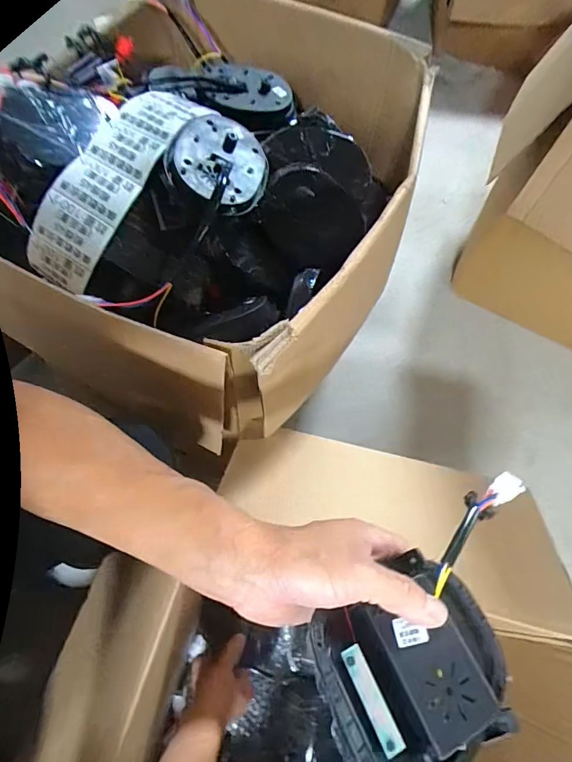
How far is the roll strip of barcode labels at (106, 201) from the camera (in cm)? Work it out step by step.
Edges: (171, 94), (41, 276)
Physical size ~ 28.3 cm
Size in pixels = sqrt((171 - 41)**2 + (276 - 94)**2) = 224 px
Focal length ~ 430 px
Depth = focal length * physical size / size in pixels = 430 * 28.3 / 224 = 54.3 cm
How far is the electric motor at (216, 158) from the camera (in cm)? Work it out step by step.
Edges: (173, 138), (264, 193)
Physical size ~ 13.3 cm
Size in pixels = sqrt((264 - 173)**2 + (193 - 138)**2) = 106 px
Depth = focal length * physical size / size in pixels = 430 * 13.3 / 106 = 54.0 cm
